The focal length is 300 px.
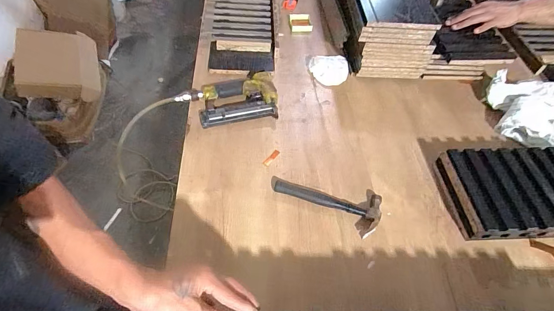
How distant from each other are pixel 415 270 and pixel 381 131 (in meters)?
0.327

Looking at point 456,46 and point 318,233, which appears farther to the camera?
point 456,46

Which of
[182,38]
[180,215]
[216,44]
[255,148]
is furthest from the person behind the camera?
[182,38]

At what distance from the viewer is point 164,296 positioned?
32.2 centimetres

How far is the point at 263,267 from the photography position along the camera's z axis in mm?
520

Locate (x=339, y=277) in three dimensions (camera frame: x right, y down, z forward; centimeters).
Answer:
(10.9, 21.3, 51.8)

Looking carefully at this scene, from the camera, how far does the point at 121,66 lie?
205.9 cm

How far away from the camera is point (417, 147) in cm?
70.7

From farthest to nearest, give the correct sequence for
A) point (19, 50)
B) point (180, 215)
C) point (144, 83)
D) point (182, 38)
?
point (182, 38) → point (144, 83) → point (19, 50) → point (180, 215)

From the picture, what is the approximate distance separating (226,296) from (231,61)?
0.655m

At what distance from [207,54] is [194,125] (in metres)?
0.275

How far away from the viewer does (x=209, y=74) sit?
2.618 feet

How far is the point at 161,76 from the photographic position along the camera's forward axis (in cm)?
206.8

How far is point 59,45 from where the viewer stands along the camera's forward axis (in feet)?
5.209

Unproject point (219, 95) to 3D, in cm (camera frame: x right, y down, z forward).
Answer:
(-14.3, -14.8, 73.6)

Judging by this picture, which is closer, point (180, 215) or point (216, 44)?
point (180, 215)

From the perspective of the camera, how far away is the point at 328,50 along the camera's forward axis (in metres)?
0.898

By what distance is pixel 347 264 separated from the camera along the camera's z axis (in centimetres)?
53.3

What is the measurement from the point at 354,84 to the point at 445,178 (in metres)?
0.345

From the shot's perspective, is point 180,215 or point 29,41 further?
point 29,41

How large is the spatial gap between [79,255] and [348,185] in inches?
19.18

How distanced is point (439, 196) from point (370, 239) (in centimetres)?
19.1

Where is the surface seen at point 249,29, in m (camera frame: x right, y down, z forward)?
(-0.085, -0.388, 0.915)
